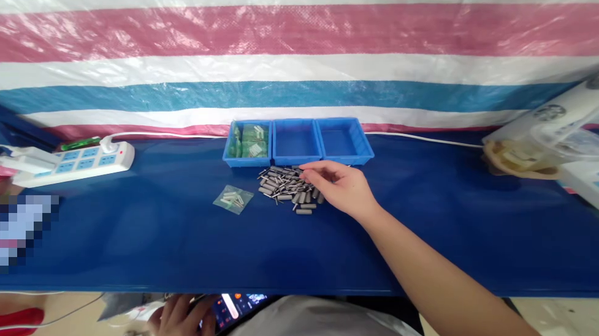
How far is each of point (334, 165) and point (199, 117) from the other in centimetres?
33.5

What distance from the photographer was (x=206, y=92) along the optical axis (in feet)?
1.158

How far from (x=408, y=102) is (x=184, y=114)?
481mm

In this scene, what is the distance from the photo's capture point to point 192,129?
438 mm

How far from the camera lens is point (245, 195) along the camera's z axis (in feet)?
1.214

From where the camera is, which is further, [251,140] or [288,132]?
[288,132]

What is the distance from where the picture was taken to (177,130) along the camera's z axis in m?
0.434

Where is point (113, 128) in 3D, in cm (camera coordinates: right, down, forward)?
(-46.5, -13.1, 41.4)

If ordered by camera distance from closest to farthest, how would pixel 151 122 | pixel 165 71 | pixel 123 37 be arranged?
pixel 123 37, pixel 165 71, pixel 151 122

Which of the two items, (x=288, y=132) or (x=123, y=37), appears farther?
(x=288, y=132)

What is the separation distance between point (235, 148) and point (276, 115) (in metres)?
0.140

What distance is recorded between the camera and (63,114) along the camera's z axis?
1.180ft

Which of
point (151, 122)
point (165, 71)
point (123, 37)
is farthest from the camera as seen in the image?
point (151, 122)

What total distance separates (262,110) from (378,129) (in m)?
0.293

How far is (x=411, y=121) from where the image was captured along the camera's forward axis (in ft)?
1.579

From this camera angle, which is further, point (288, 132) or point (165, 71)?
point (288, 132)

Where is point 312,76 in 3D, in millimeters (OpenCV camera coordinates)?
(22, -225, 354)

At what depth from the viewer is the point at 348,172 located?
0.298 m

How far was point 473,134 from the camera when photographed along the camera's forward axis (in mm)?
543

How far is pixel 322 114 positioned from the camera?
1.473 feet

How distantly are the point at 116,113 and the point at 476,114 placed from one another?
0.784 meters

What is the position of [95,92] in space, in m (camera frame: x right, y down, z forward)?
(-0.395, -0.194, 0.311)

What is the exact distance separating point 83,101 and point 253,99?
352mm
